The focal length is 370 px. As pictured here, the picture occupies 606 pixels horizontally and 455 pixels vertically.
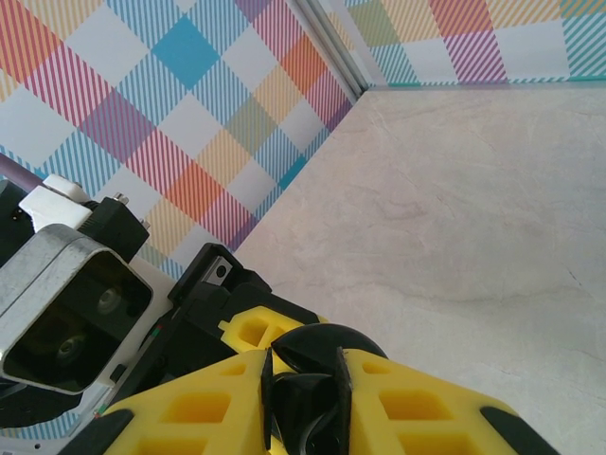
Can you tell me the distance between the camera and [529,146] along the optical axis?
47.4 cm

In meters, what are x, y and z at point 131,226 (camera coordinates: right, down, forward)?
(-0.061, -0.001, 0.134)

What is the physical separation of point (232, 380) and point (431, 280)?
412 mm

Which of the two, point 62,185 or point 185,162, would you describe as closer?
point 62,185

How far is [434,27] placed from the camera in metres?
0.595

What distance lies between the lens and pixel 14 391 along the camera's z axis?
8.20 inches

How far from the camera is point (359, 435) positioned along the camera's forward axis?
0.204ft

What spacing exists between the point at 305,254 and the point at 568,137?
386 mm

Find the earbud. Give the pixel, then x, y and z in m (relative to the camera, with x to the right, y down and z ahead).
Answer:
[305,409], at (0.002, 0.043, 0.088)

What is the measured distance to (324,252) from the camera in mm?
583

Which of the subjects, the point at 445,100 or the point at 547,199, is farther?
the point at 445,100

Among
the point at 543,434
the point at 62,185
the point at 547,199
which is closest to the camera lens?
the point at 62,185

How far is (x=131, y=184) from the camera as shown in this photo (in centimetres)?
65.4

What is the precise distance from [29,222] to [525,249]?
1.435 ft

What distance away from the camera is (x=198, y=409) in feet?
0.230

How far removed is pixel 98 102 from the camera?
0.592 m

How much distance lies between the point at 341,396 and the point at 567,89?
578mm

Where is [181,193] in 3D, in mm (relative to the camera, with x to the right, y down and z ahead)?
(-223, -67, 708)
